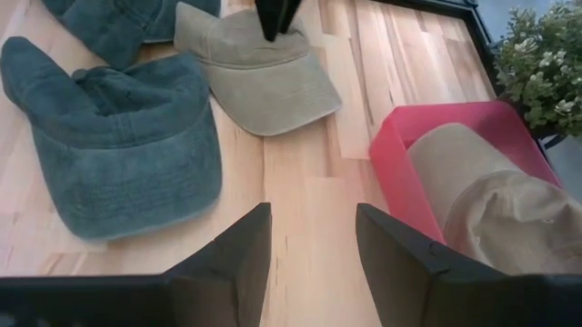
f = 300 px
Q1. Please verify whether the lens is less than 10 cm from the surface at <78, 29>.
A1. no

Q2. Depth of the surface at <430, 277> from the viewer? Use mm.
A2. 61 mm

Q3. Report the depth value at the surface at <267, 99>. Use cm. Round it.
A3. 32 cm

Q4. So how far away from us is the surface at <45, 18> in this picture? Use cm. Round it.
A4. 33 cm

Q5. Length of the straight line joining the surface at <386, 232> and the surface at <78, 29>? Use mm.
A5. 343 mm

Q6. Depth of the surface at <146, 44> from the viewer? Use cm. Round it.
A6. 35 cm

